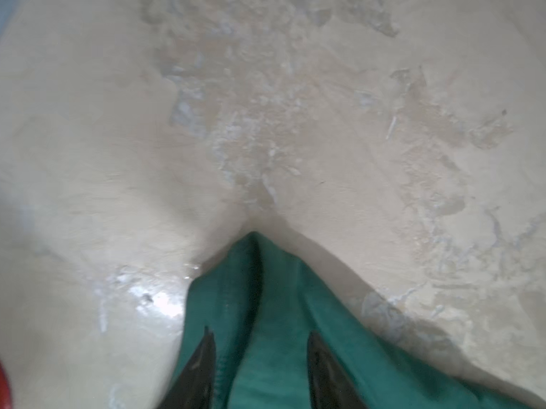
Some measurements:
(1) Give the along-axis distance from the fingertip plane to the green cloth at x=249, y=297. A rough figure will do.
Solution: Still 0.04 metres.
